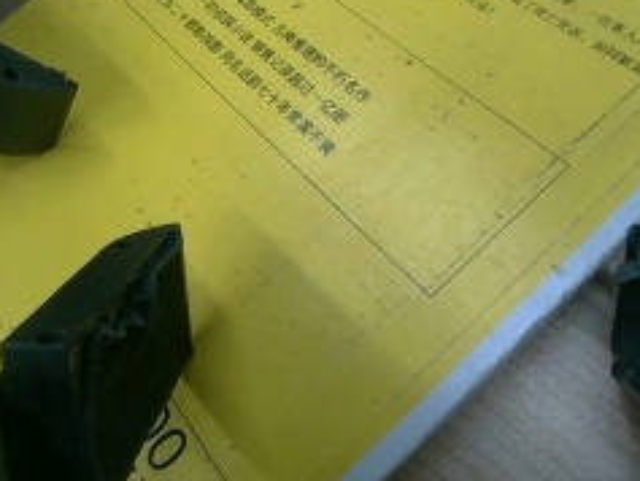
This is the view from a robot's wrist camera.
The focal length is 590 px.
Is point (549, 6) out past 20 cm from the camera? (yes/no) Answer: No.
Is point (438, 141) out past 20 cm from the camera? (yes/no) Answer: No.
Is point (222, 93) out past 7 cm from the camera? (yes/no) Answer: Yes.
